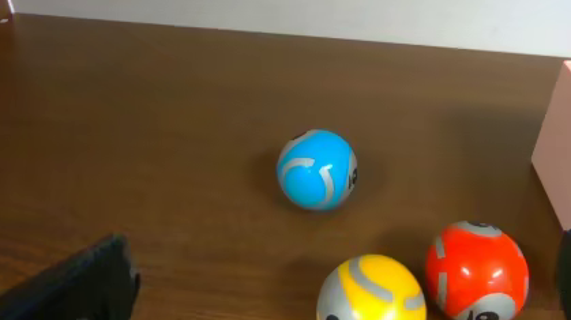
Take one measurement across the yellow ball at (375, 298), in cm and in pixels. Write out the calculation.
Real size: about 5.5 cm
Edge pixels: (319, 298), (423, 298)
Apparent size = 423 - 319 = 104 px
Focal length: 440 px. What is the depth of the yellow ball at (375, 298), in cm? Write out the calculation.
Distance from the camera = focal length * real size / apparent size = 440 * 5.5 / 104 = 23.3 cm
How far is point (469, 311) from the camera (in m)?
0.247
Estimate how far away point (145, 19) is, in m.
0.663
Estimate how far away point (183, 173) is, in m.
0.375
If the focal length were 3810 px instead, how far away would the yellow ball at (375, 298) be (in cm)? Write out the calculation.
Distance from the camera = focal length * real size / apparent size = 3810 * 5.5 / 104 = 201.5 cm
